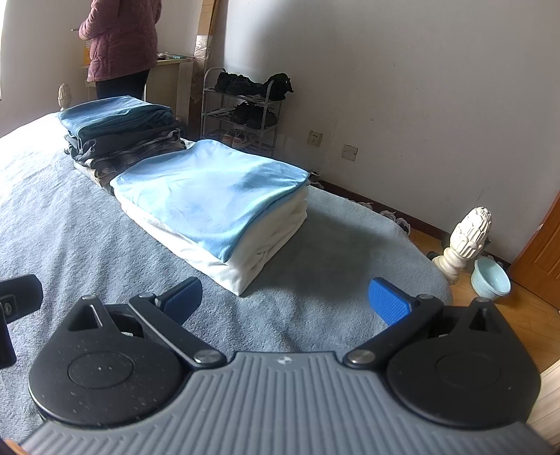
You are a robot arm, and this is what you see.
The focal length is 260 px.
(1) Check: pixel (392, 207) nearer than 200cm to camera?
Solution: Yes
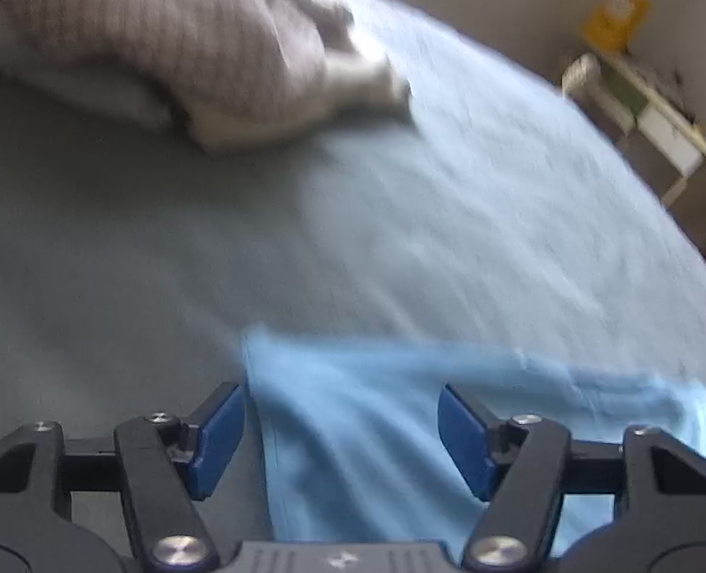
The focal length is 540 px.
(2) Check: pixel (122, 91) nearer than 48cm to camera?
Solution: Yes
